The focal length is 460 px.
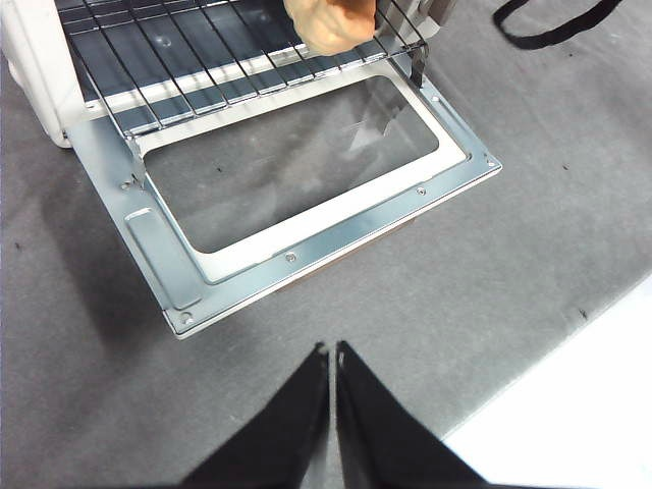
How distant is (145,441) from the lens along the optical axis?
0.902 ft

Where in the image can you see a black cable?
(558, 35)

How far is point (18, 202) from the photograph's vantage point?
318 millimetres

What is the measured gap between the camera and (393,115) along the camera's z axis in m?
0.448

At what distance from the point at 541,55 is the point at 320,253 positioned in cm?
42.0

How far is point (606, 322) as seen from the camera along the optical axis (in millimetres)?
400

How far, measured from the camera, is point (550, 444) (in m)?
0.337

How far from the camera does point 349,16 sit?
316mm

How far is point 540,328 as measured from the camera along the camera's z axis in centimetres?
38.1

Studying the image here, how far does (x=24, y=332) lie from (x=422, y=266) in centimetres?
28.0

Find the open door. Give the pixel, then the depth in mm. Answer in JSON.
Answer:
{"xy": [307, 173], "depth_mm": 391}

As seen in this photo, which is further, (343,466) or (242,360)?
(242,360)

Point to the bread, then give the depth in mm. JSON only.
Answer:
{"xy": [328, 22], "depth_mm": 319}

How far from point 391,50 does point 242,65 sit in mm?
151

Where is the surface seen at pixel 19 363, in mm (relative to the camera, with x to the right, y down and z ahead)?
(-187, 70, 276)

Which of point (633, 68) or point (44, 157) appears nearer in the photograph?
point (44, 157)

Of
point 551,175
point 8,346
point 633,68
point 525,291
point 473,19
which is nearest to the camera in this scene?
point 8,346

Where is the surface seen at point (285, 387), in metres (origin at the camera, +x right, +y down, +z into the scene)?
(-0.010, 0.029, 0.093)

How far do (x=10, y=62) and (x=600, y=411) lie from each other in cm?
48.1

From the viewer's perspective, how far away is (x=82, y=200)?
13.03 inches
